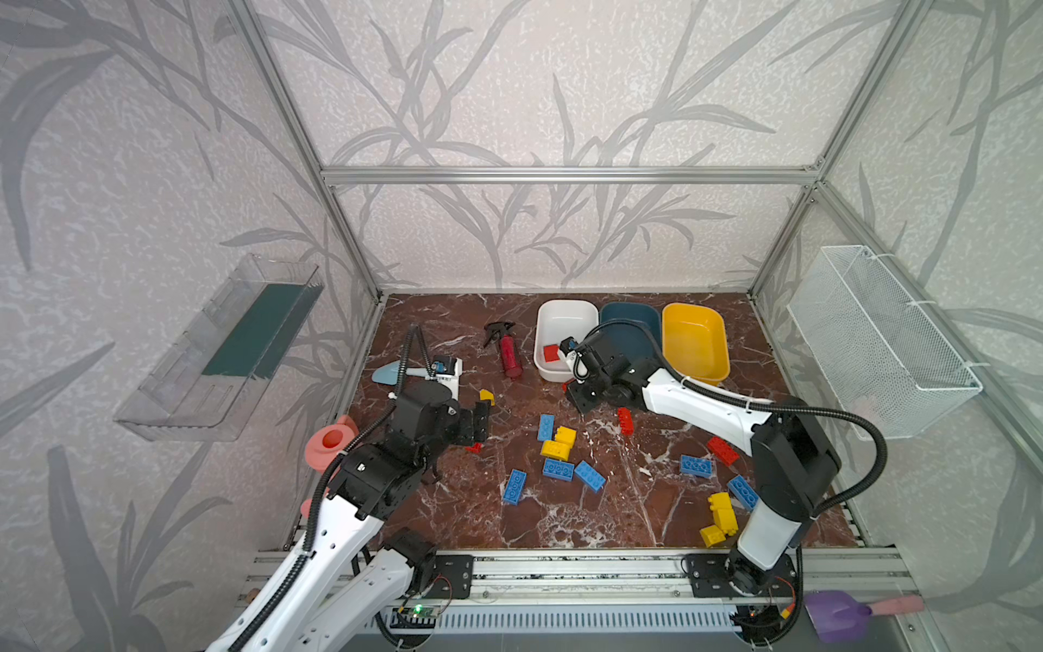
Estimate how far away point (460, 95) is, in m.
0.847
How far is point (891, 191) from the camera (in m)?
0.794
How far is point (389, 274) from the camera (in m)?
1.222
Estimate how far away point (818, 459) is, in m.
0.493
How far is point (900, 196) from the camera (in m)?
0.773
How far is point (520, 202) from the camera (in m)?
1.041
